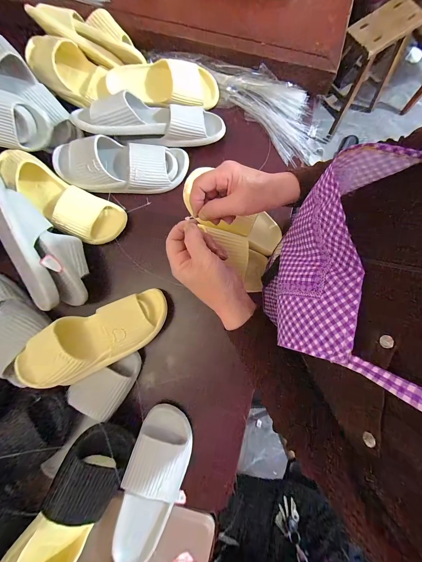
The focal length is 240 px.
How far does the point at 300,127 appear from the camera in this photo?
1.734 feet

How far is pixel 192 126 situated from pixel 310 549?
1.092 meters

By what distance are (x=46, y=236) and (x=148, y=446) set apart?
44.4cm

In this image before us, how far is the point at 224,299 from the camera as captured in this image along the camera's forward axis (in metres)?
0.268

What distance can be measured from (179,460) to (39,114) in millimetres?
759

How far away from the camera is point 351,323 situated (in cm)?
18.6

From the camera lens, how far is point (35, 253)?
471mm

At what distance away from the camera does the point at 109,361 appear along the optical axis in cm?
48.5

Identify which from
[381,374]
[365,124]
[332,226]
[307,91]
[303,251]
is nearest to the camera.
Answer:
[381,374]

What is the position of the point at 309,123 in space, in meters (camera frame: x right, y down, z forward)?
(0.250, -0.401, 0.526)

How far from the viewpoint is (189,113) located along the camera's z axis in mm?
510

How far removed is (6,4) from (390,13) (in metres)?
1.432

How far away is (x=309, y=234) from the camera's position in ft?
0.796

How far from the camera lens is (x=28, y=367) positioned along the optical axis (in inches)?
18.69

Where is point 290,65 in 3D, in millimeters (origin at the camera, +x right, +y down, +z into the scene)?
(186, -501, 468)

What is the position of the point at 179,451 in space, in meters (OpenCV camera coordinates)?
(-0.054, 0.317, 0.501)

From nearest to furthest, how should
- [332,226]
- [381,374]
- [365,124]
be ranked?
[381,374]
[332,226]
[365,124]

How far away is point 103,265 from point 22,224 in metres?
0.161

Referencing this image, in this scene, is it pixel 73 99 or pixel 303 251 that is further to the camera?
pixel 73 99

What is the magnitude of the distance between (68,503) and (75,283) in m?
0.359

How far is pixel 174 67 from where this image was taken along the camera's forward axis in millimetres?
496

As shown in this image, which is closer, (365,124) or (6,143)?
(6,143)

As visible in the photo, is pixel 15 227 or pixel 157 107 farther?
pixel 157 107
